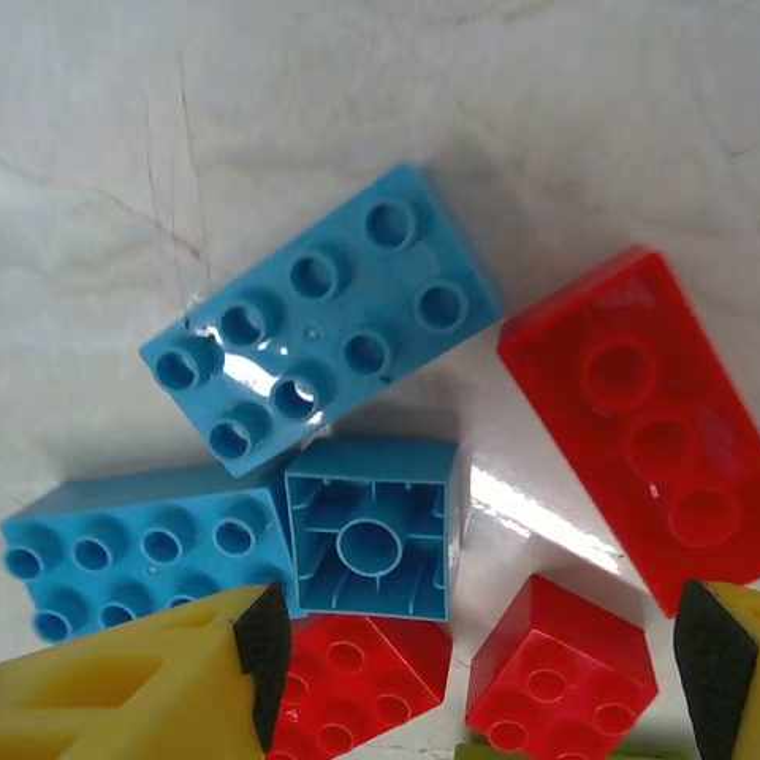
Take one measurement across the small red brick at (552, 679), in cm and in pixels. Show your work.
Physical span ≈ 3.8 cm
Endpoints: (483, 644), (635, 721)
Apparent span = √((635 − 483)² + (721 − 644)²) = 170 px
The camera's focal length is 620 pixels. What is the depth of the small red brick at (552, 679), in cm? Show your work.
Distance from the camera = focal length × physical span / apparent span = 620 × 3.8 / 170 = 13.9 cm
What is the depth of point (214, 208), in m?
0.13
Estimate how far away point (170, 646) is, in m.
0.07
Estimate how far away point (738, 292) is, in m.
0.12
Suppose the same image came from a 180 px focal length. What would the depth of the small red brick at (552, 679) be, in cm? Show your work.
Distance from the camera = focal length × physical span / apparent span = 180 × 3.8 / 170 = 4.0 cm
